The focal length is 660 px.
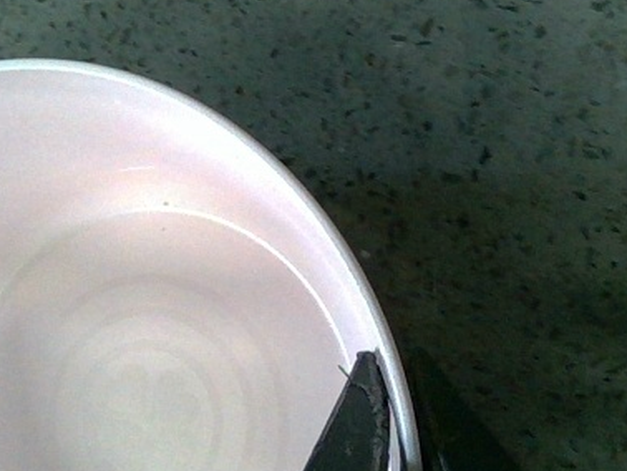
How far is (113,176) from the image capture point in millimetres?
128

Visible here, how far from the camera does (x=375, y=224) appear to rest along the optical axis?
13.1cm

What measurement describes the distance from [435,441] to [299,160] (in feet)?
0.24

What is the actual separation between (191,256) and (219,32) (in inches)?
1.95

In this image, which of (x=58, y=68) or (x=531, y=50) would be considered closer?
(x=58, y=68)

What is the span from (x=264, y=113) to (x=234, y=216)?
24 mm

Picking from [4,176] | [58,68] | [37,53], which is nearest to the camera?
[58,68]

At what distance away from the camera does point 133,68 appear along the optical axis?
14.7cm

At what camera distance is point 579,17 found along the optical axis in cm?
12.7

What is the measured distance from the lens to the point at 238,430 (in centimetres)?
12.8

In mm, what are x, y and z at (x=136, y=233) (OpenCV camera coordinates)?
(-35, -1, 135)

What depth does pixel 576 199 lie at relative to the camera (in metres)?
0.12

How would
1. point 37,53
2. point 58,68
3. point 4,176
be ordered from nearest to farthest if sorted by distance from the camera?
point 58,68
point 4,176
point 37,53

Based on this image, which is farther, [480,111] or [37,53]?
[37,53]

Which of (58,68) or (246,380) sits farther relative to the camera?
(246,380)

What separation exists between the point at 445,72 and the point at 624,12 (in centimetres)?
3.6

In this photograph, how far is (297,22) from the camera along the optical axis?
14.0 cm

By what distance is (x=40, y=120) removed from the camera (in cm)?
11.0

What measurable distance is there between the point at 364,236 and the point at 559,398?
0.05 meters

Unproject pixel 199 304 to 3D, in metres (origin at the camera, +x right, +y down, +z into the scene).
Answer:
(-0.022, 0.013, 0.131)

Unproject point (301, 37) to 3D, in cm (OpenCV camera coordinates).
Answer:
(-0.3, -4.2, 13.9)

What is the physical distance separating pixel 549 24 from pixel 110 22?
0.10 metres

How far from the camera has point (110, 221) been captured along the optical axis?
5.34 inches
